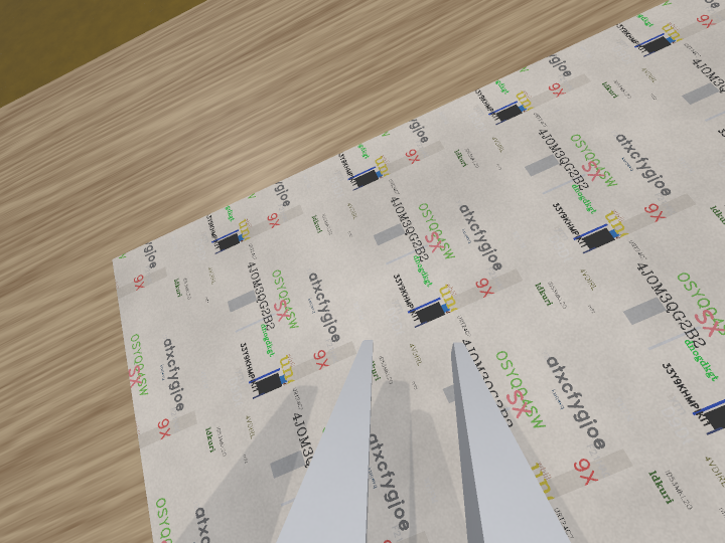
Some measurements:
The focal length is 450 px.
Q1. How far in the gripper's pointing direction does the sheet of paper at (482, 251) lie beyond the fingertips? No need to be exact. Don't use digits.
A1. four centimetres

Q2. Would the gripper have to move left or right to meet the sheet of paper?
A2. right

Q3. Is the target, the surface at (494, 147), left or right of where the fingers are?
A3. right

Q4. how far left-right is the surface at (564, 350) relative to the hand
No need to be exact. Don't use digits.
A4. right: five centimetres

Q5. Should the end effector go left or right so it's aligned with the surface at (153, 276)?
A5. left

